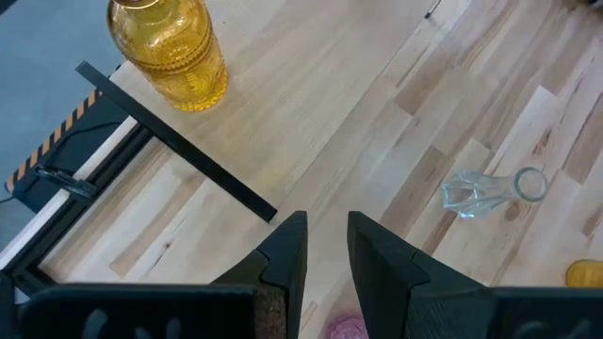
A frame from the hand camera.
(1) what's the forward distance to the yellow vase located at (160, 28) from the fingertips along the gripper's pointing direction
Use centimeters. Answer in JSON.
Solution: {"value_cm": 11}
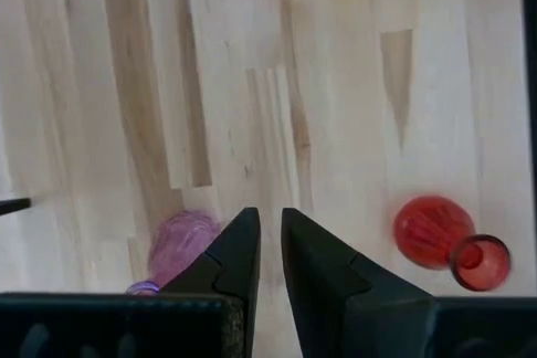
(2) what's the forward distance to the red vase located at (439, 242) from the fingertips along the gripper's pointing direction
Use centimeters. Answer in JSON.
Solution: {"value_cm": 18}
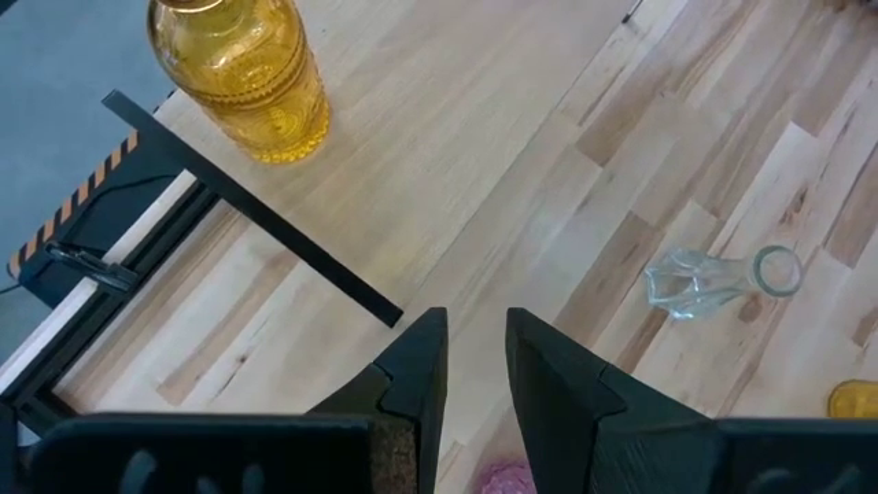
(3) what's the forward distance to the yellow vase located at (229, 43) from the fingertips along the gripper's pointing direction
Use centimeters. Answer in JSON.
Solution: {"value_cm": 10}
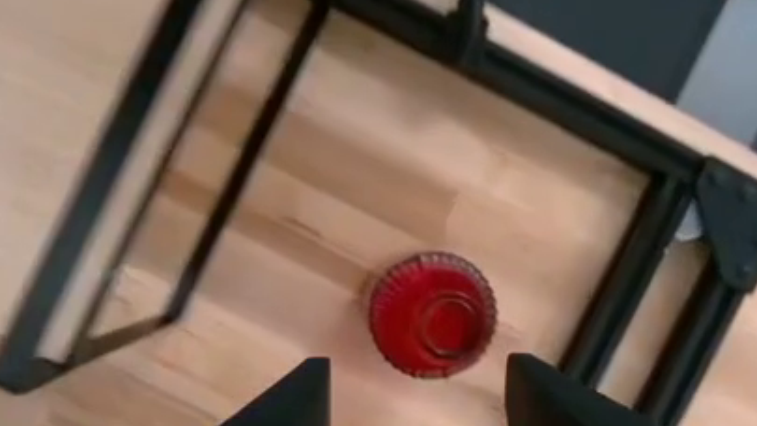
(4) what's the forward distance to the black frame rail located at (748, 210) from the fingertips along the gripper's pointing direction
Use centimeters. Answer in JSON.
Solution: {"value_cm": 24}
